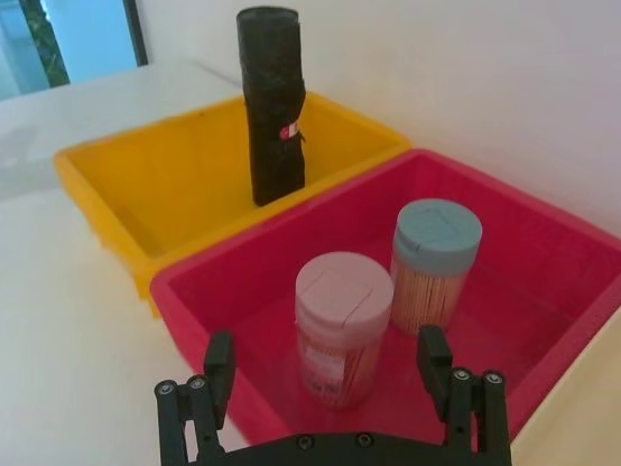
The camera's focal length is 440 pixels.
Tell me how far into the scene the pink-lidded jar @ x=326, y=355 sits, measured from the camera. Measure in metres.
0.226 metres

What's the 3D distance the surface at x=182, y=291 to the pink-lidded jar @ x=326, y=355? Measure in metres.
0.092 metres

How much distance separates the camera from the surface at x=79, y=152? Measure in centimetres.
36.1 centimetres

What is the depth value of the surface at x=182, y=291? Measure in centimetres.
25.5 centimetres

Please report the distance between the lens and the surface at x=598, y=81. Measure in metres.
0.308 metres

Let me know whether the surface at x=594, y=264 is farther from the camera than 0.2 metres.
yep

